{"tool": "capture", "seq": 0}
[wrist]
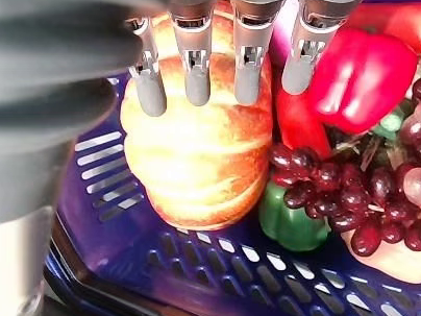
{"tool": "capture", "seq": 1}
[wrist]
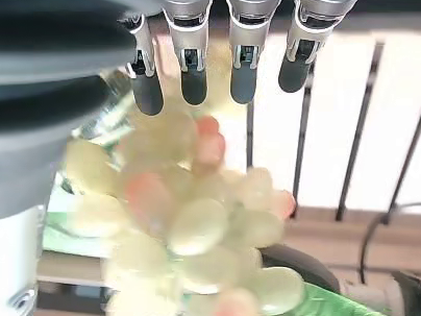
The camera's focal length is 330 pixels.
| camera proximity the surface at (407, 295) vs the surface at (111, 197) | The surface at (111, 197). |
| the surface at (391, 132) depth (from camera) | 438 mm. |
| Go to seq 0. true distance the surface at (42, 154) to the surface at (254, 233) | 325 mm. |
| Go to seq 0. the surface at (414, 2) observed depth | 273 mm. |
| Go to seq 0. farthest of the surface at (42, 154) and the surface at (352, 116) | The surface at (352, 116). |
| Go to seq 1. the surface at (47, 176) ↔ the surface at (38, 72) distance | 25 mm. |
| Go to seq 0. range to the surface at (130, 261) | 333 mm. |
